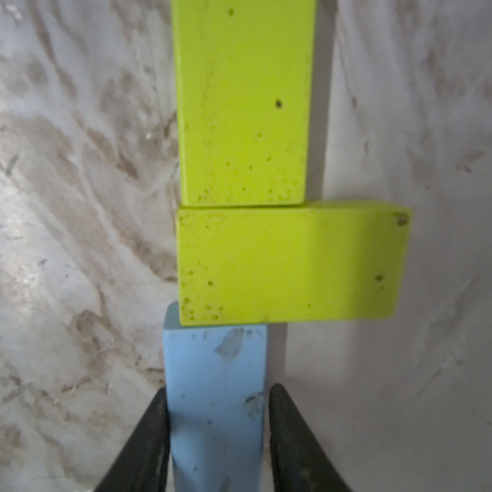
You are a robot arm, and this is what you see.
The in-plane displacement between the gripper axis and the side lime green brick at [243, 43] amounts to 0.4 cm right and 9.7 cm up.
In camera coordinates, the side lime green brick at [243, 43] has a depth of 5.8 cm.
